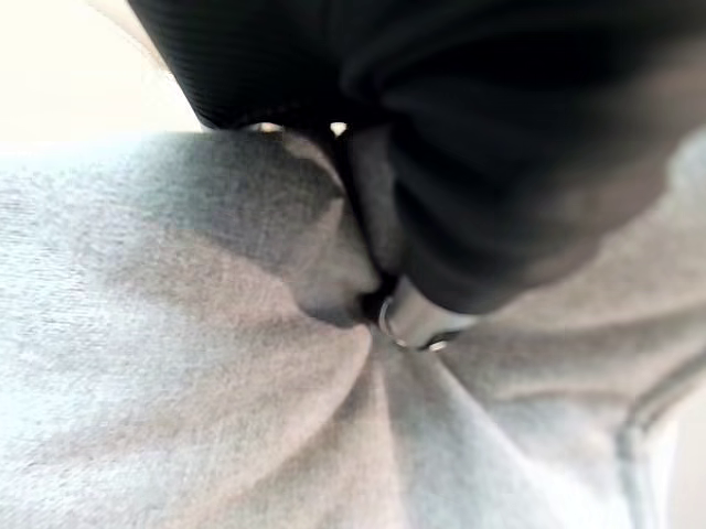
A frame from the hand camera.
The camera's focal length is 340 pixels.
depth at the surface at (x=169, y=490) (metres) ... 0.074
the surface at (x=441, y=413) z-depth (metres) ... 0.113
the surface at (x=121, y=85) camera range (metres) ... 0.338
